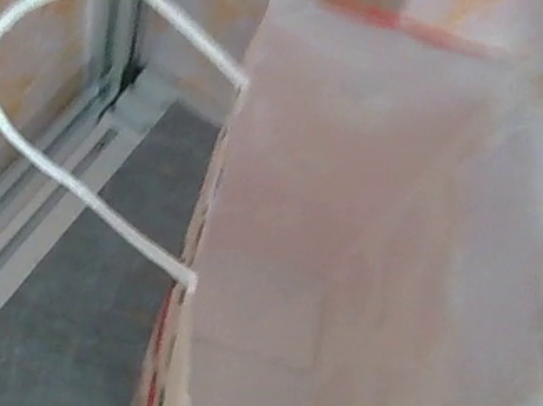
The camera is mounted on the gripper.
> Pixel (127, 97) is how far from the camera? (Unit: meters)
0.555 m
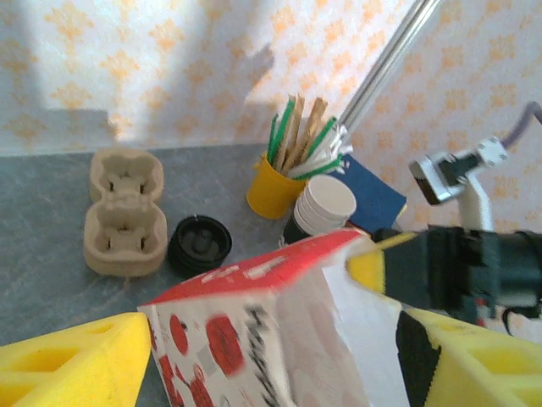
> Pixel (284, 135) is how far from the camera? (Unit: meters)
0.637 m
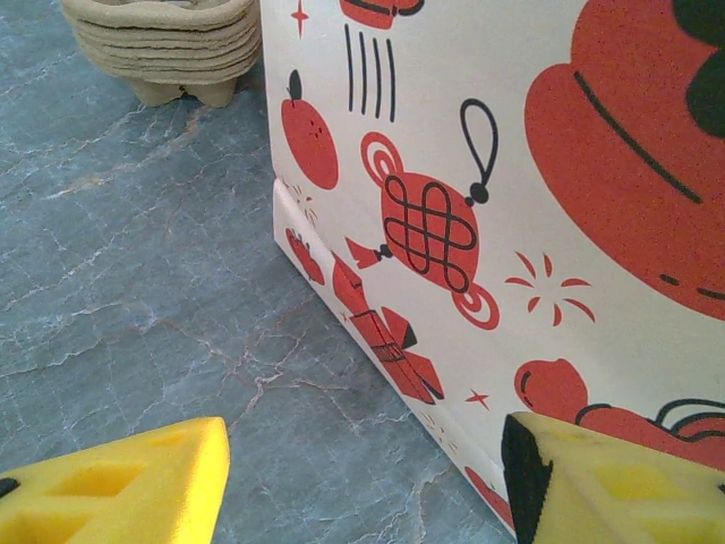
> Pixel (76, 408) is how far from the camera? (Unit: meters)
0.211 m
